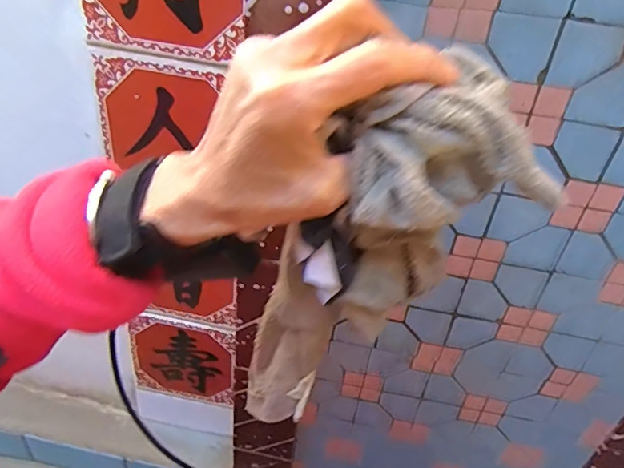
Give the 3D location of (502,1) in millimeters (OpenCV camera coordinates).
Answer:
(112, -137, 283)

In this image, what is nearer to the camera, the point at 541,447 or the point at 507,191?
the point at 507,191

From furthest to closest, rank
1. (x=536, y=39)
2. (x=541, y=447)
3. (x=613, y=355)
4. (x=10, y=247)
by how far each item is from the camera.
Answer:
(x=541, y=447)
(x=613, y=355)
(x=536, y=39)
(x=10, y=247)

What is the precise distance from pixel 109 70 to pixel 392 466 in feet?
1.704

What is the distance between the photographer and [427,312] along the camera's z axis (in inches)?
16.70

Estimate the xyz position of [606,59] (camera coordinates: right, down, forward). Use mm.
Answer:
(178, -105, 291)

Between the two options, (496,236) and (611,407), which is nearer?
(496,236)

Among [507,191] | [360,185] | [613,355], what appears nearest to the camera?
[360,185]

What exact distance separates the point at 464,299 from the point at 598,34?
0.217 meters

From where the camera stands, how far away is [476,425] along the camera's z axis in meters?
0.497

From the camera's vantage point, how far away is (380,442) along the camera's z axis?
1.776 feet

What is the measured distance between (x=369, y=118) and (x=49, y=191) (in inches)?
6.60

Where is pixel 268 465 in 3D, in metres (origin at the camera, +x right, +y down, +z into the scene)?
(-0.053, 0.282, 0.585)

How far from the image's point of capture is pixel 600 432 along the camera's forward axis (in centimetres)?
47.1

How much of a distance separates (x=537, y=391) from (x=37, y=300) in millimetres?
428

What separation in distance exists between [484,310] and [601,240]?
106 mm

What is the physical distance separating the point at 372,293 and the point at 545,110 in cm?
17.1

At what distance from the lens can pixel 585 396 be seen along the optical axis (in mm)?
448

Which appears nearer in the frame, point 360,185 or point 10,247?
point 360,185

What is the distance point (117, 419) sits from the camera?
67.9cm

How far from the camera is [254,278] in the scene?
1.410ft

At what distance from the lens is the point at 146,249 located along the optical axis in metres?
0.239

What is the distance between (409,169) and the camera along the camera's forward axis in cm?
20.1
